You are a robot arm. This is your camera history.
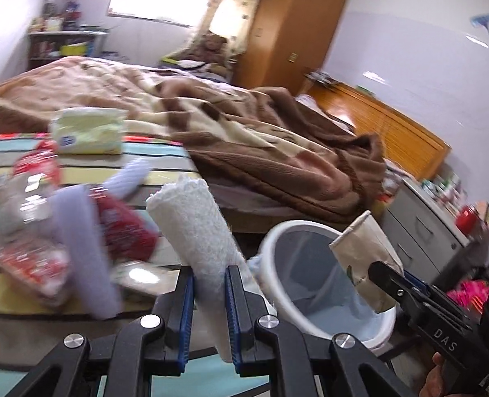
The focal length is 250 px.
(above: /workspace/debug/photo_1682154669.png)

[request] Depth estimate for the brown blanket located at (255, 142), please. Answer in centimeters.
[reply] The brown blanket located at (255, 142) has a depth from the camera of 81.4 cm.
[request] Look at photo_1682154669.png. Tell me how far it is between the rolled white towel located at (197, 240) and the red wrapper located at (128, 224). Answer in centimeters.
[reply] The 3D distance between the rolled white towel located at (197, 240) and the red wrapper located at (128, 224) comes to 12.7 cm.
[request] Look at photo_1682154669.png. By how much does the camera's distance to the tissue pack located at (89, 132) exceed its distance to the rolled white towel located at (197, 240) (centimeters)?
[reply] Compared with the rolled white towel located at (197, 240), the tissue pack located at (89, 132) is farther from the lens by 24.8 cm.
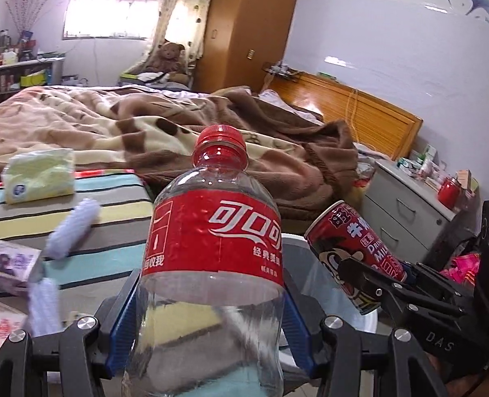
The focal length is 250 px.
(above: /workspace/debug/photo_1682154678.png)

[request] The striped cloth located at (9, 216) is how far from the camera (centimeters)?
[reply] The image puts the striped cloth located at (9, 216) at a depth of 26.5 cm.
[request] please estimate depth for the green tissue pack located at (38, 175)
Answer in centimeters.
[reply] The green tissue pack located at (38, 175) lies at roughly 31.6 cm from the camera.
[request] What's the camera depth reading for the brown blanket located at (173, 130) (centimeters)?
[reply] The image puts the brown blanket located at (173, 130) at a depth of 77.0 cm.
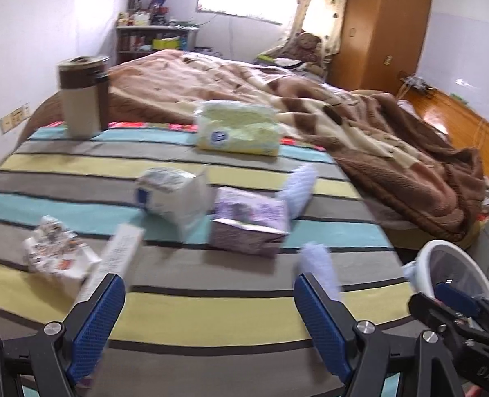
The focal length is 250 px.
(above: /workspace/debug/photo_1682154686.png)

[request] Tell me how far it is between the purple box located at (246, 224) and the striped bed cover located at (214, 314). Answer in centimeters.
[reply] Measured in 3D, the distance from the purple box located at (246, 224) to the striped bed cover located at (214, 314) is 8.3 cm.
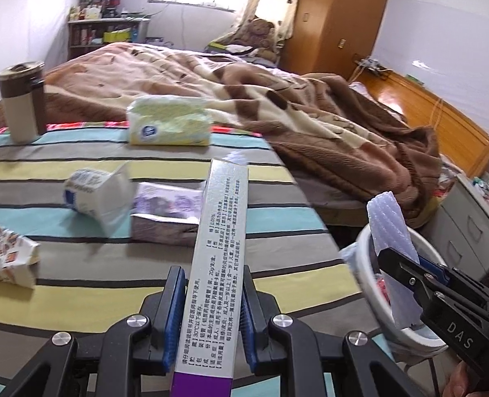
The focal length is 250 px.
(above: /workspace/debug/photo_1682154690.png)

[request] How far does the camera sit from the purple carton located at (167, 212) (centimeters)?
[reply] Seen from the camera, the purple carton located at (167, 212) lies at a depth of 23.1 cm.
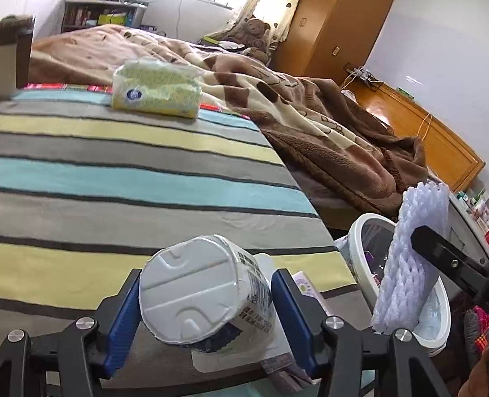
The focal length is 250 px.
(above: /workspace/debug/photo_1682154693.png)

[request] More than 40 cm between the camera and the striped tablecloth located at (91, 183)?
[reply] no
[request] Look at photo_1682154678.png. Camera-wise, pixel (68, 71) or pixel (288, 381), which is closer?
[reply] Between pixel (68, 71) and pixel (288, 381), the one more in the foreground is pixel (288, 381).
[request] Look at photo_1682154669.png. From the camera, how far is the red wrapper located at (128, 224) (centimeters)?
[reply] From the lens, the red wrapper located at (128, 224) is about 20.6 cm away.
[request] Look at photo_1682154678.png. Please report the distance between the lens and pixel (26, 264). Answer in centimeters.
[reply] The estimated depth of pixel (26, 264) from the camera is 18.6 cm.
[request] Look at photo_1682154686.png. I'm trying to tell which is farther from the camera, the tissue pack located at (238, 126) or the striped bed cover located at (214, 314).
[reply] Of the tissue pack located at (238, 126) and the striped bed cover located at (214, 314), the more remote from the camera is the tissue pack.
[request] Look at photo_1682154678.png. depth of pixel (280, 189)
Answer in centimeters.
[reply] The scene depth at pixel (280, 189) is 73.1 cm.
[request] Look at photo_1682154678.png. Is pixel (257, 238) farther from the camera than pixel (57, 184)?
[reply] no
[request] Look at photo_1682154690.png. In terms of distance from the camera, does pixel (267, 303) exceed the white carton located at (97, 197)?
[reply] no
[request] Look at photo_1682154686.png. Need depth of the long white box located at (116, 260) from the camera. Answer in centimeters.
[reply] The range from the camera to the long white box located at (116, 260) is 16.2 cm.
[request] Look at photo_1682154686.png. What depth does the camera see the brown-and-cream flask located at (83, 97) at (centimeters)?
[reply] The camera sees the brown-and-cream flask located at (83, 97) at a depth of 29.2 cm.
